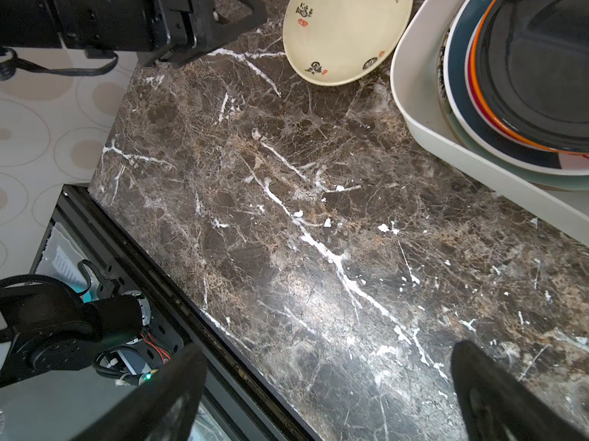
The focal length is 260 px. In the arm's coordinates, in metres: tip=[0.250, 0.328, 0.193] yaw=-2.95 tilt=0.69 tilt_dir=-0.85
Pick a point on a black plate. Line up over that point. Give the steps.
Black plate: at (587, 51)
Going straight down, the gripper lands at: (395, 283)
Offset right in the picture ≈ 0.149 m
Offset up in the picture ≈ 0.172 m
Picture right, in the arm's axes = (cos(yaw), sin(yaw)) = (cos(-2.95), sin(-2.95)) = (-0.982, -0.190)
Picture up, in the arm's axes = (-sin(yaw), cos(yaw)) = (0.190, -0.982)
Move = offset right * picture right + offset up * picture up = 0.149 * (-0.982, -0.190) + 0.172 * (0.190, -0.982) = (-0.114, -0.197) m
New position = tip + move = (0.250, 0.328) + (-0.114, -0.197) = (0.136, 0.131) m
Distance to move = sqrt((-0.114)^2 + (-0.197)^2) = 0.228 m
Already lined up (within 0.02 m)? 0.228 >= 0.02, so no
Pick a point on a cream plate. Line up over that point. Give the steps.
Cream plate: at (345, 23)
Going straight down, the gripper lands at: (395, 283)
Offset right in the picture ≈ -0.047 m
Offset up in the picture ≈ 0.277 m
Picture right, in the arm's axes = (cos(yaw), sin(yaw)) = (cos(-2.95), sin(-2.95)) = (-0.982, -0.190)
Picture up, in the arm's axes = (-sin(yaw), cos(yaw)) = (0.190, -0.982)
Move = offset right * picture right + offset up * picture up = -0.047 * (-0.982, -0.190) + 0.277 * (0.190, -0.982) = (0.099, -0.263) m
New position = tip + move = (0.250, 0.328) + (0.099, -0.263) = (0.349, 0.065) m
Distance to move = sqrt(0.099^2 + (-0.263)^2) = 0.281 m
Already lined up (within 0.02 m)? 0.281 >= 0.02, so no
